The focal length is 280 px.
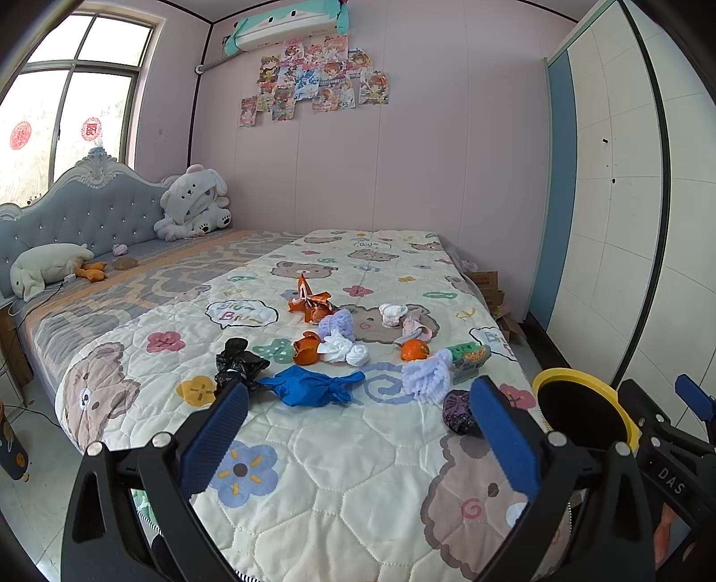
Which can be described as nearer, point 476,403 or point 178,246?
point 476,403

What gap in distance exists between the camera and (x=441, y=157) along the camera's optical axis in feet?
5.181

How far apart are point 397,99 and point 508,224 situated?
1.150 meters

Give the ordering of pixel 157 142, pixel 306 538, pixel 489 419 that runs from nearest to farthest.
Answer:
pixel 489 419 < pixel 306 538 < pixel 157 142

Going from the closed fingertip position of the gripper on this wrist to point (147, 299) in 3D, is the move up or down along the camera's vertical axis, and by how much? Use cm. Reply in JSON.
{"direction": "up", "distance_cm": 5.1}

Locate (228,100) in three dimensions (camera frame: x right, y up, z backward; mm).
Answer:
(-1135, 1776, -1703)

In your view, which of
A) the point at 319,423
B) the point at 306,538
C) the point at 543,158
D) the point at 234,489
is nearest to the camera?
the point at 306,538

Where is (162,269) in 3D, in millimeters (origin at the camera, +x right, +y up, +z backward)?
(-881, 156, -1001)

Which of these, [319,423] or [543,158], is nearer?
[319,423]

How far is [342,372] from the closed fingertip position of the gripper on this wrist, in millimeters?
295

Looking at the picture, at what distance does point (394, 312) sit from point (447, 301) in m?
0.244

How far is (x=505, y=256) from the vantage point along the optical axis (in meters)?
1.704

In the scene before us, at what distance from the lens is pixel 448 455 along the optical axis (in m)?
0.254

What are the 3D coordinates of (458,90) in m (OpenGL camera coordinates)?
(0.679, 1.446, -1.350)

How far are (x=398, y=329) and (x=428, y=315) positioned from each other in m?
0.106

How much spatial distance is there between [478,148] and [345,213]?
104.7 cm

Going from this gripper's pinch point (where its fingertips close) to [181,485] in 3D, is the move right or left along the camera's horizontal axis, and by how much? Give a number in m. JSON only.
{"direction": "left", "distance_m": 0.049}

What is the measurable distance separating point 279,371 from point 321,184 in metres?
1.739

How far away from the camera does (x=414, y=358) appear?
438 mm

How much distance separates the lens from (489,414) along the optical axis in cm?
9.0

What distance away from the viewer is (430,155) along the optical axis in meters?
1.589

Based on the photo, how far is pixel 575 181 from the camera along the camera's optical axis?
3.495 ft

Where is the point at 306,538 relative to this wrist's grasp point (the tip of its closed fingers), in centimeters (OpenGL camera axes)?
(-4.3, -16.1, -3.4)

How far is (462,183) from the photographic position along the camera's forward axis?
1611 millimetres

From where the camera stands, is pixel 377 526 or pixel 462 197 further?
pixel 462 197

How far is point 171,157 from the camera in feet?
5.810

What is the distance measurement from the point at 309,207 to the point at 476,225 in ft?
3.932
